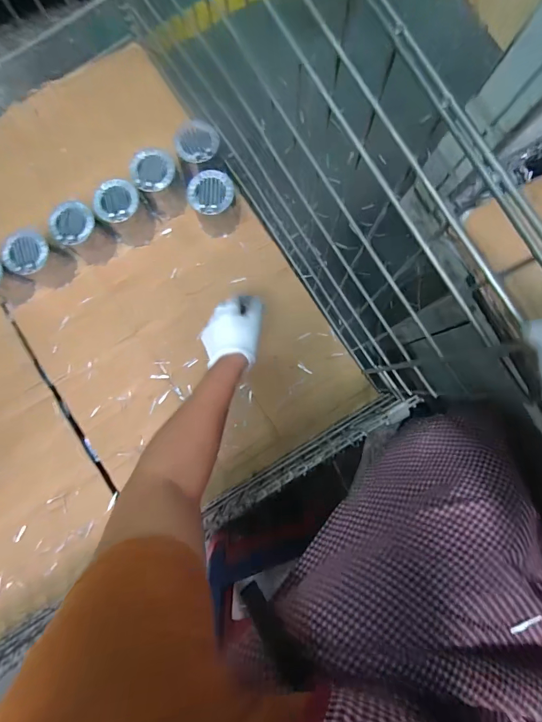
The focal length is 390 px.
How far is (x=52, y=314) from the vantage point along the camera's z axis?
0.82m

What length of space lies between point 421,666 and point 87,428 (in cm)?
72.1

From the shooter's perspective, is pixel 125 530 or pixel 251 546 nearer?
pixel 125 530

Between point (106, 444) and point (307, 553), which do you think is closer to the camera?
point (307, 553)

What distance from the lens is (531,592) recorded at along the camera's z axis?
0.43 meters

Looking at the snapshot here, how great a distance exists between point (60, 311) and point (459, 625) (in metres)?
0.86

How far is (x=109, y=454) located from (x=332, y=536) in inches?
20.30

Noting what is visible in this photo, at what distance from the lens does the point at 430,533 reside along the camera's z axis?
44.7 cm

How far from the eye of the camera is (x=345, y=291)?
3.343ft

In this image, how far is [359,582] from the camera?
42.9 centimetres

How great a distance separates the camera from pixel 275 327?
2.693ft

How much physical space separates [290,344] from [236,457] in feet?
0.85

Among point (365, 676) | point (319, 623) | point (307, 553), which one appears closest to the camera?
point (365, 676)

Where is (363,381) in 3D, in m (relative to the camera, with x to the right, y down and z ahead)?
(0.191, 0.043, 0.804)

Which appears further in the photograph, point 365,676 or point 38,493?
point 38,493

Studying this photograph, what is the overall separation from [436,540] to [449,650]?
10.0 cm

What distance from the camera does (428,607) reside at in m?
0.40

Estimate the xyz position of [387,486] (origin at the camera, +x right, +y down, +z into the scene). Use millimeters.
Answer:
(169, 183, 561)

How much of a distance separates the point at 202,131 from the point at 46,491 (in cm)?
80.0

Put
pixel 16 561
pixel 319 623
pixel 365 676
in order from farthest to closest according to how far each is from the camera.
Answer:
pixel 16 561, pixel 319 623, pixel 365 676

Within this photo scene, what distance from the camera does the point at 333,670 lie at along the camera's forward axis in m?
0.37

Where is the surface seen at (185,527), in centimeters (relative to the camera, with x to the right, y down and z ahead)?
(-7.7, 15.1, 35.0)

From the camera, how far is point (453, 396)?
83.9cm
